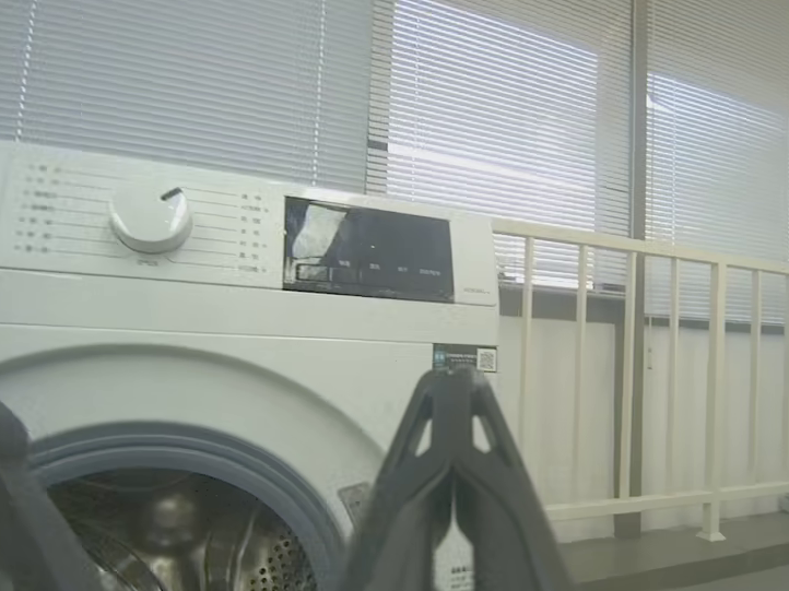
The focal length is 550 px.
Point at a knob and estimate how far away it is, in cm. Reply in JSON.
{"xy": [153, 216], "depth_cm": 38.3}
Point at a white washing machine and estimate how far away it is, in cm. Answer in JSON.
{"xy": [201, 318], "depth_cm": 39.7}
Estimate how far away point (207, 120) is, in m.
1.19
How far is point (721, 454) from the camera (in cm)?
153.0
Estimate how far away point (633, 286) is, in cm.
148.0
